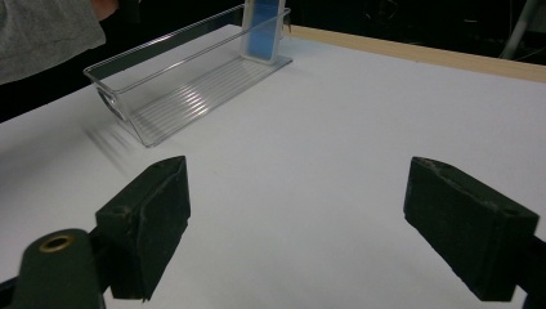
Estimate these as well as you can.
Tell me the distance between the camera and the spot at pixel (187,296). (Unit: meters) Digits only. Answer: 0.184
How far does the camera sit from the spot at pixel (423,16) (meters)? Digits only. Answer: 1.560
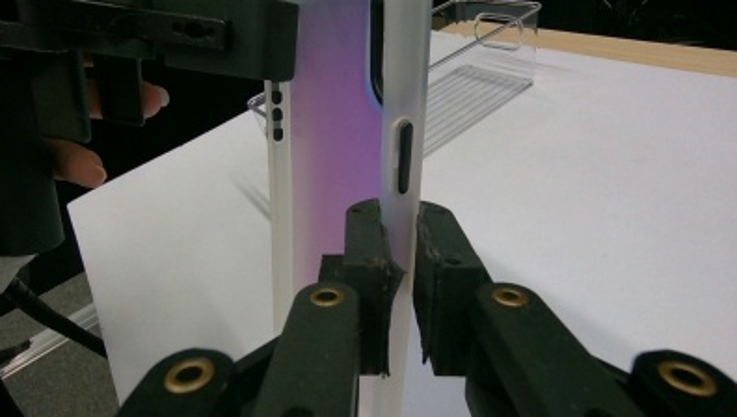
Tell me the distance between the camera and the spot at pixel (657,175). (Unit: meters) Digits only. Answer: 0.272
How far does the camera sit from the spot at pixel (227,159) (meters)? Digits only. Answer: 0.412
